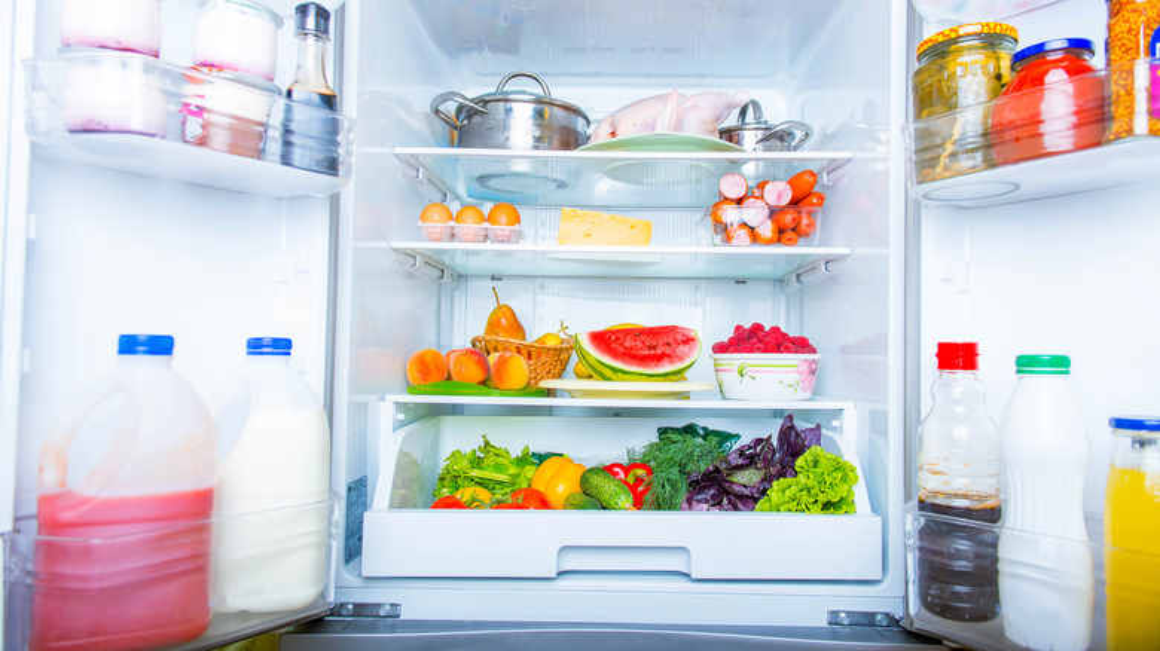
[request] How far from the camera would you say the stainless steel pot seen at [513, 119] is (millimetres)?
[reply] ~1054 mm
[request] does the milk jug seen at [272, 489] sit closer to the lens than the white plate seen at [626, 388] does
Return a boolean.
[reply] true
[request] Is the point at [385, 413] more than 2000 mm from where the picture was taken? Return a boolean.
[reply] false
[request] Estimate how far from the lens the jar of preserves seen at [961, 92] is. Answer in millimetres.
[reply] ~777 mm
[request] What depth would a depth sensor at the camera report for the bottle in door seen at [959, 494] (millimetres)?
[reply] ~767 mm
